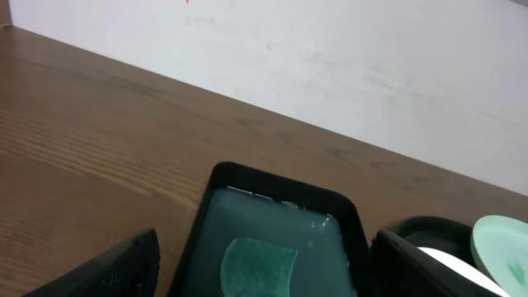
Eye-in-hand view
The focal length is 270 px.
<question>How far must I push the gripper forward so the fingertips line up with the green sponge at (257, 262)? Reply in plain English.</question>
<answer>Looking down the gripper's axis, the fingertips are behind the green sponge at (257, 262) by 10.2 centimetres.</answer>
